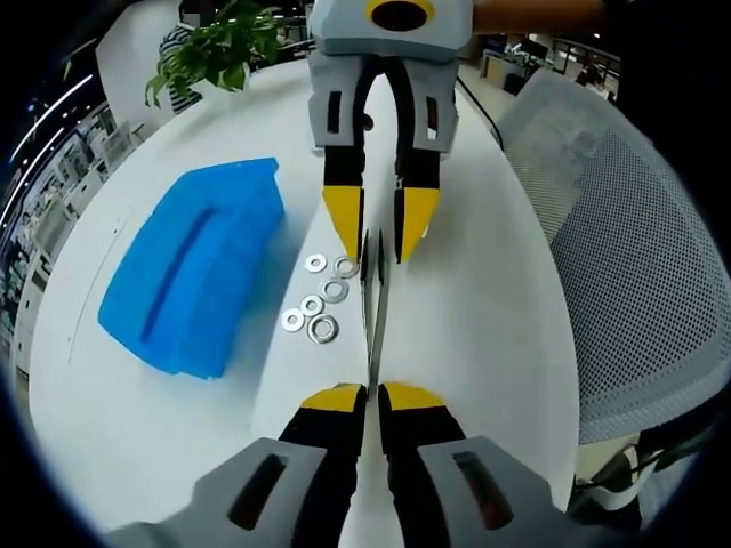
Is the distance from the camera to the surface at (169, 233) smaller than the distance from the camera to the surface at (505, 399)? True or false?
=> false
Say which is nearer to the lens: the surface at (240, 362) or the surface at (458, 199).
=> the surface at (240, 362)
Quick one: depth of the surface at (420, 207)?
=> about 12.7 cm
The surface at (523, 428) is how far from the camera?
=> about 10.3 cm
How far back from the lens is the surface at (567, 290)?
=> about 17.3 cm
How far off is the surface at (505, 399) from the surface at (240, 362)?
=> about 16.7 cm
